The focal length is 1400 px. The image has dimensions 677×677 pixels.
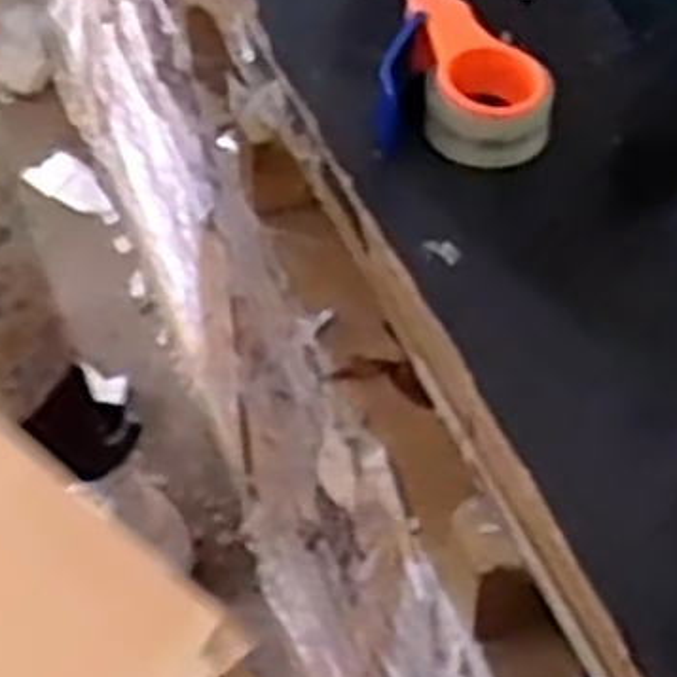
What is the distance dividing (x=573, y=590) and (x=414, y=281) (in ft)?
0.832

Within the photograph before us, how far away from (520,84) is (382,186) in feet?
0.485

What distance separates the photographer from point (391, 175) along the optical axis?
1.006 metres

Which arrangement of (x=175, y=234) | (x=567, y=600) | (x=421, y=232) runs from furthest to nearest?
(x=175, y=234) → (x=421, y=232) → (x=567, y=600)

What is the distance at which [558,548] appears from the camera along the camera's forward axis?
832 mm

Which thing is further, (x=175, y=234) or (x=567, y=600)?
(x=175, y=234)

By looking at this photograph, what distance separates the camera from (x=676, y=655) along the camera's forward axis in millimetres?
799

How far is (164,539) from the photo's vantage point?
172.2 cm

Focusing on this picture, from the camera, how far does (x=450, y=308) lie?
94.0 cm

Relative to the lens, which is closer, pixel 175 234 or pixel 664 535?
pixel 664 535

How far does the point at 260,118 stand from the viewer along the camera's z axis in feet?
3.751

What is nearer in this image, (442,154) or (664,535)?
(664,535)

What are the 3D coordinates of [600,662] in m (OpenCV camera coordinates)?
(0.151, 0.187, 0.804)

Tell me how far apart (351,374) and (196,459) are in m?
0.810

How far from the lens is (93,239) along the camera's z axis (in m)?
2.093

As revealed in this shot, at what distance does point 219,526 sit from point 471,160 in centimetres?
87.0

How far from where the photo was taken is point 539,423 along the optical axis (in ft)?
2.846

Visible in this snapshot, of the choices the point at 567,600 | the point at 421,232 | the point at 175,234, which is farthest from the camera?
the point at 175,234

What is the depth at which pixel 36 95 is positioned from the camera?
89.48 inches

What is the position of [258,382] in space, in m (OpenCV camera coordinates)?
(-0.074, 0.041, 1.344)

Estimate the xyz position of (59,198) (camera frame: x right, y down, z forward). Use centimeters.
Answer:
(-41.0, -20.9, 213.2)

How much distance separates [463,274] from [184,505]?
3.016 feet
